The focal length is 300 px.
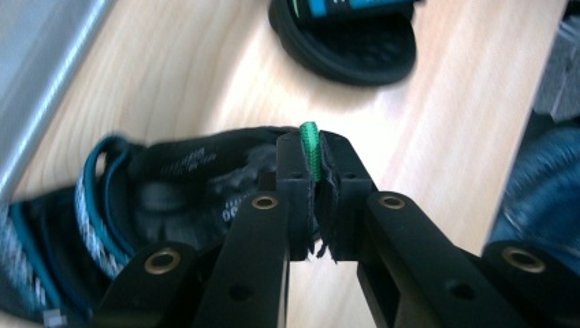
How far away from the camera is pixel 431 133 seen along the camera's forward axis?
0.21 meters

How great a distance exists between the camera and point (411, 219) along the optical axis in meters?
0.07

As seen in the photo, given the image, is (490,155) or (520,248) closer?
(520,248)

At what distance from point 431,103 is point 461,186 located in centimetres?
6.4

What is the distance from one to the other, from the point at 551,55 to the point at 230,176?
0.901 ft

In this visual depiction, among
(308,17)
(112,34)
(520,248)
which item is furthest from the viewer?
(112,34)

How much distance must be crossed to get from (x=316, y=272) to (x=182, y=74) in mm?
154

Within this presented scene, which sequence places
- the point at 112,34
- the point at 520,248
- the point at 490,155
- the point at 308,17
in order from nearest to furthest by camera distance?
the point at 520,248
the point at 308,17
the point at 112,34
the point at 490,155

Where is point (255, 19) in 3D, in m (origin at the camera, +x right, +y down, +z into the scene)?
(-0.024, -0.097, 0.199)

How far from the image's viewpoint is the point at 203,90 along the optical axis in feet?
0.63

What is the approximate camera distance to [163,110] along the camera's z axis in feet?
0.61

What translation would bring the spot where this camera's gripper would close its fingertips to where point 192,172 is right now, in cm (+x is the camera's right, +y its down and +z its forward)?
(-5.1, 0.9, 3.3)

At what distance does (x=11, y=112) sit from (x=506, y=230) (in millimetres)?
345

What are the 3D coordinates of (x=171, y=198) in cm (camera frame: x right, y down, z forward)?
(-5.2, 1.5, 13.1)

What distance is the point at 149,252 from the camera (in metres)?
0.06

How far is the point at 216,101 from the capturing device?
0.628 feet

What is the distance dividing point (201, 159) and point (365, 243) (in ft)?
0.29

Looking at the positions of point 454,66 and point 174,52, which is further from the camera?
point 454,66

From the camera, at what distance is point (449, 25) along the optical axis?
22.2 cm

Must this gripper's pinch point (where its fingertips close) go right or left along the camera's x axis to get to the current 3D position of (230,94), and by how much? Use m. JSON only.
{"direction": "left", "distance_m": 0.043}

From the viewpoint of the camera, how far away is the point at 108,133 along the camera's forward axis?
180 mm

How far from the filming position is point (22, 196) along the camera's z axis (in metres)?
0.17

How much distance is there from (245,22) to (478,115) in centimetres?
18.1

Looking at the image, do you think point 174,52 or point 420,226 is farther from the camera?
point 174,52

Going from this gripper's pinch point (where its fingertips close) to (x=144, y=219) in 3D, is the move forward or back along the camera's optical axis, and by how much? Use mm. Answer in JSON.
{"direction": "forward", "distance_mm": 22}

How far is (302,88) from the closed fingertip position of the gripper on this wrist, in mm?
104

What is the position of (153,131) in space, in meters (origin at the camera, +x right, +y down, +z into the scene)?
(-0.085, -0.020, 0.184)
